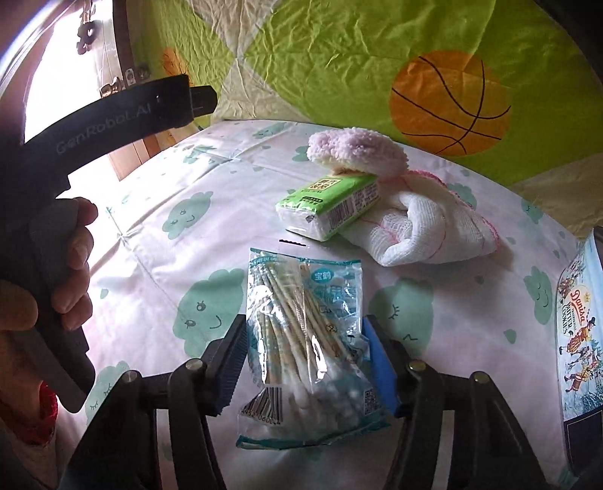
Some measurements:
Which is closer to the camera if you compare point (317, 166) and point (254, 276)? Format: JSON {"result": "point (254, 276)"}
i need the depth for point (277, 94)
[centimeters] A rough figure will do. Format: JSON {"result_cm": 30}
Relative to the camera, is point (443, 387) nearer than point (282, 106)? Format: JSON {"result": true}
